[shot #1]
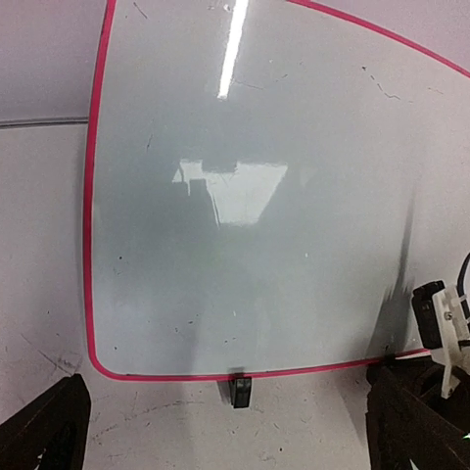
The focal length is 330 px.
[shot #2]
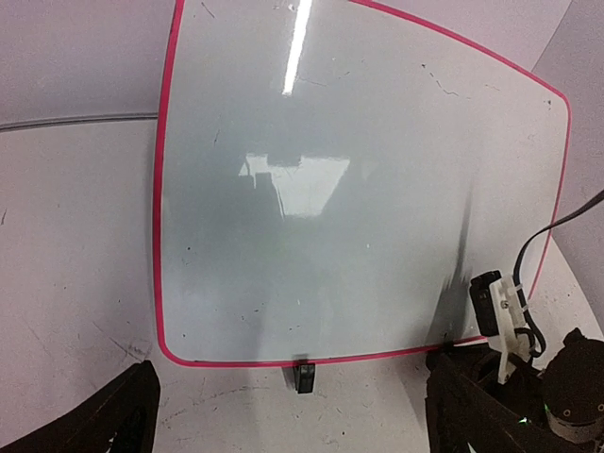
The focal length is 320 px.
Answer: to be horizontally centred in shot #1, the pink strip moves right.
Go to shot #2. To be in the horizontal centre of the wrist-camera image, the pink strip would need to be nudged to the right.
